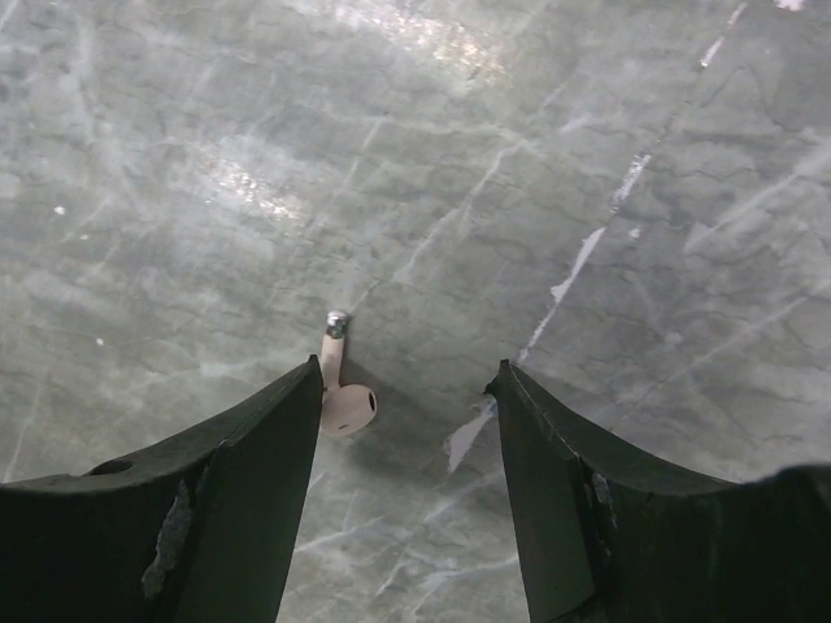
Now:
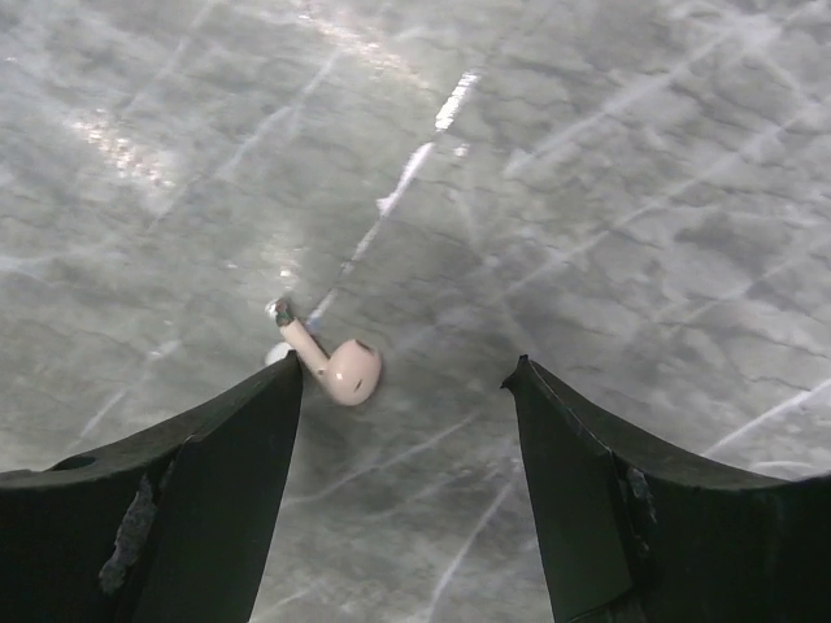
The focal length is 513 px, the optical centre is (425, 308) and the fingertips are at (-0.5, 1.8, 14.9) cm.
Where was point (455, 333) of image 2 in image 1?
[637, 410]
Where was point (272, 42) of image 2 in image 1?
[437, 151]
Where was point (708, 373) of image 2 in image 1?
out of view
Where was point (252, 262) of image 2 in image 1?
[432, 355]
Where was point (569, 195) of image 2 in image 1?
[757, 264]
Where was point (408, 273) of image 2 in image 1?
[585, 354]
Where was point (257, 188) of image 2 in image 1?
[432, 287]
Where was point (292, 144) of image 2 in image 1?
[464, 244]
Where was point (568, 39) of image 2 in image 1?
[750, 104]
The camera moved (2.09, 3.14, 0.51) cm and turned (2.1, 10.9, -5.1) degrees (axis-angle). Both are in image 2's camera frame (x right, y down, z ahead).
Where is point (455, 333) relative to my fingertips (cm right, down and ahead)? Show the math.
Same point in image 1: (637, 410)
Lens distortion: small
Without the rotation = (637, 410) rotated by (-2.1, -10.9, 5.1) degrees = (521, 437)
Parallax in y = 437 - 333 = 104 px
Pixels from centre = 437 - 308 = 129 px
Depth = (focal length * move down - pixels from centre * move ahead) / parallax = (513 * 3.14 - 129 * 0.51) / 104 = (1610.82 - 65.79) / 104 = 1545.03 / 104 = 14.9 cm
Right of the camera = (x - centre x) * depth / focal length = (455 - 425) * 14.9 / 513 = 0.9 cm
Down from the camera = (y - centre y) * depth / focal length = (333 - 308) * 14.9 / 513 = 0.7 cm
From the fingertips = (right, down, depth) - fingertips = (0.9, 0.7, 14.9) - (-0.5, 1.8, 14.9) = (1.4, -1.1, 0.0) cm
Is that point where the fingertips would close? maybe
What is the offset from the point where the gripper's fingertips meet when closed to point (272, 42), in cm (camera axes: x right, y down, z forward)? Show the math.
Same point in image 1: (437, 151)
Lens distortion: small
Without the rotation = (437, 151) rotated by (-2.1, -10.9, 5.1) degrees = (352, 167)
Parallax in y = 167 - 42 = 125 px
Pixels from centre = 167 - 308 = -141 px
Depth = (focal length * move down - pixels from centre * move ahead) / parallax = (513 * 3.14 - (-141) * 0.51) / 125 = (1610.82 - (-71.91)) / 125 = 1682.73 / 125 = 13.5 cm
Right of the camera = (x - centre x) * depth / focal length = (272 - 425) * 13.5 / 513 = -4.0 cm
Down from the camera = (y - centre y) * depth / focal length = (42 - 308) * 13.5 / 513 = -7.0 cm
From the fingertips = (right, down, depth) - fingertips = (-4.0, -7.0, 13.5) - (-0.5, 1.8, 14.9) = (-3.5, -8.8, -1.4) cm
Is that point where the fingertips would close? no
